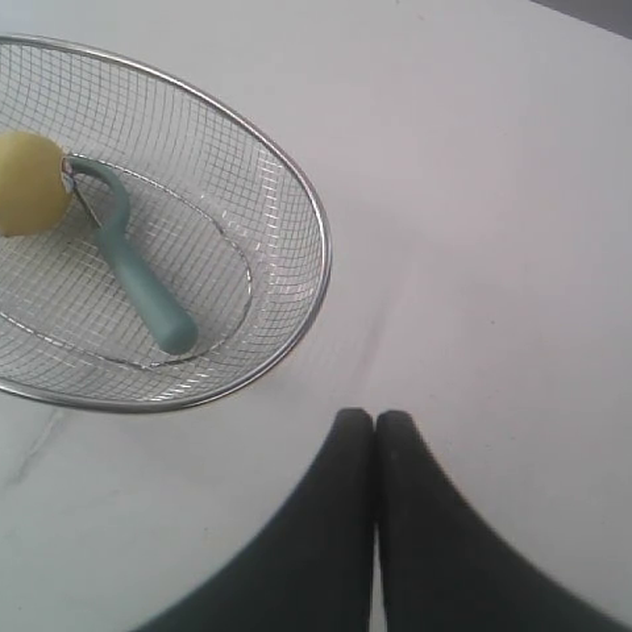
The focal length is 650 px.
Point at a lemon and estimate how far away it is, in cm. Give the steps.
Location: (17, 191)
Endpoints: (17, 132), (17, 235)
Size in pixels = 235 - 132 = 103 px
True size ≈ 5.9 cm
Distance = focal length * true size / size in pixels = 650 * 5.9 / 103 = 37.2 cm
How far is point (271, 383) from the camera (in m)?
0.411
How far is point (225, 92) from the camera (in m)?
0.503
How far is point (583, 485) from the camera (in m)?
0.412
